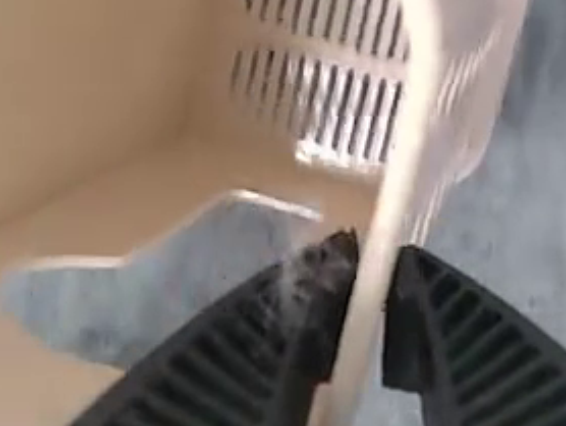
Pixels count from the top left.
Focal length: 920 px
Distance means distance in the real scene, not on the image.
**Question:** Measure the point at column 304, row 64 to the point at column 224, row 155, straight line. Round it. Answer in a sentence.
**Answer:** The distance of the point at column 304, row 64 from the point at column 224, row 155 is about 4 centimeters.

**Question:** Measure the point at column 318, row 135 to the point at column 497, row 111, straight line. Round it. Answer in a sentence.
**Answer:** The distance of the point at column 318, row 135 from the point at column 497, row 111 is about 6 centimeters.

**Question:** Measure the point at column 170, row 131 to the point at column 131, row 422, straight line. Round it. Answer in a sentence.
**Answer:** The distance of the point at column 170, row 131 from the point at column 131, row 422 is about 19 centimeters.

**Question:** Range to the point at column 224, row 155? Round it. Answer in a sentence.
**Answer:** The point at column 224, row 155 is at a depth of 28 centimeters.

